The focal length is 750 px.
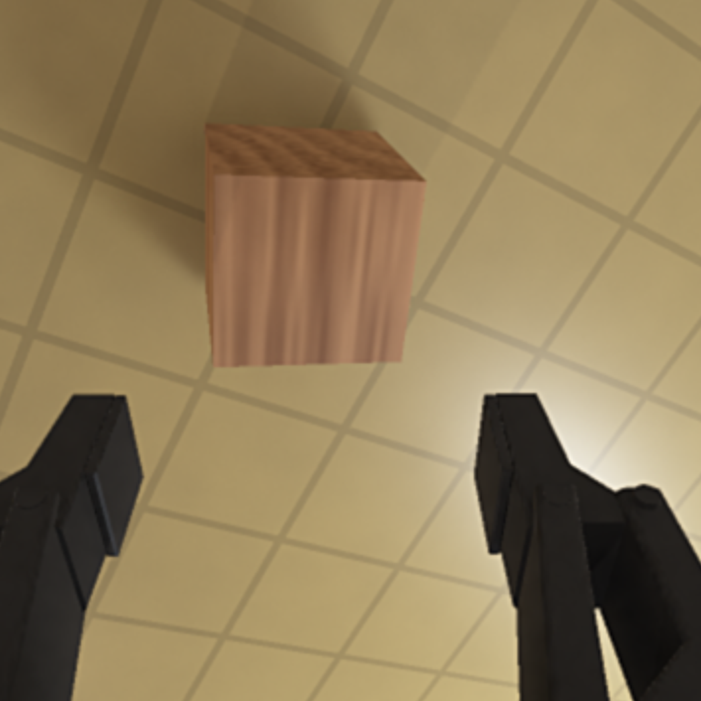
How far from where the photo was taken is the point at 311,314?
17.2 cm

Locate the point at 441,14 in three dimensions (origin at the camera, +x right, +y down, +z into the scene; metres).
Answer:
(0.023, -0.086, 0.189)

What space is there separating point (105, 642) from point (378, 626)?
0.338 feet

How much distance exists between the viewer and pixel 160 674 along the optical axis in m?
0.286

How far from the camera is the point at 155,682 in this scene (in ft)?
0.944

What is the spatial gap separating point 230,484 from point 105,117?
0.122 metres

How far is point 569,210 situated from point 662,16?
0.057 m

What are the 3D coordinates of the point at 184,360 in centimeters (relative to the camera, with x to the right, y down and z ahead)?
(-4.9, 0.3, 22.2)

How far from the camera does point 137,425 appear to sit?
230 mm

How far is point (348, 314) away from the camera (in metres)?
0.174

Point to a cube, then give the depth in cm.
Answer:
(309, 245), 16.3 cm

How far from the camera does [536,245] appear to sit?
0.228 meters

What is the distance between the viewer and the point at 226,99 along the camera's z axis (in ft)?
0.618

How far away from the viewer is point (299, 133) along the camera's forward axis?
19.0 centimetres
